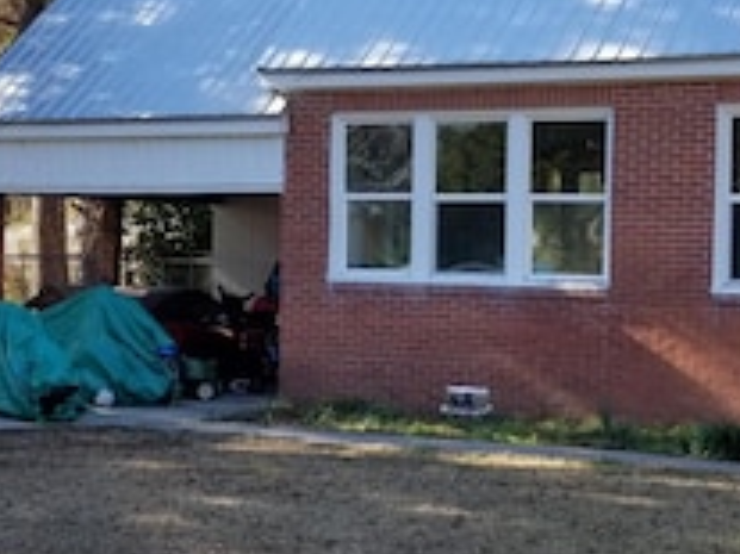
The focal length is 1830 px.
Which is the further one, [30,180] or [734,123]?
[30,180]

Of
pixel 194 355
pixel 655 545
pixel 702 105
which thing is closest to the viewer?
pixel 655 545

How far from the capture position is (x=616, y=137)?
1688 centimetres

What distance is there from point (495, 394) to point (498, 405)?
0.35 ft

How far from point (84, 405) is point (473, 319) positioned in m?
4.05

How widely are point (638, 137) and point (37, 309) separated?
7348 mm

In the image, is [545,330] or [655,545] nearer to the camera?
[655,545]

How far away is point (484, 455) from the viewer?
1517 centimetres

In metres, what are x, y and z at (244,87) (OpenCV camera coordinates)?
(-1.37, -2.07, 19.97)

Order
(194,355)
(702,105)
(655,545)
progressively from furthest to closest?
(194,355) → (702,105) → (655,545)

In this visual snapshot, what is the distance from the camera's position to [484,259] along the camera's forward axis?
702 inches

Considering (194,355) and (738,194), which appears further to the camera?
(194,355)

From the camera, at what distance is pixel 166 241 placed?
98.6ft

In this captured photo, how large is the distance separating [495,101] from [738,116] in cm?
233

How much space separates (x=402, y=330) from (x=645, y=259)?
103 inches

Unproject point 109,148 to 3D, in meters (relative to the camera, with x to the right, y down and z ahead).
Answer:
(-2.95, -1.45, 20.57)

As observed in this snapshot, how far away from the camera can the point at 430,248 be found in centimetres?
1797

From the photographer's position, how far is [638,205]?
16.8m

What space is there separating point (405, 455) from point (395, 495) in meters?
2.38

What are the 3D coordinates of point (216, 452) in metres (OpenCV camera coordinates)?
(-1.30, 1.48, 15.40)

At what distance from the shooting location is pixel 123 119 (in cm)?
2021

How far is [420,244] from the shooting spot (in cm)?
1800

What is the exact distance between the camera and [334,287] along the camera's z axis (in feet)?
60.4
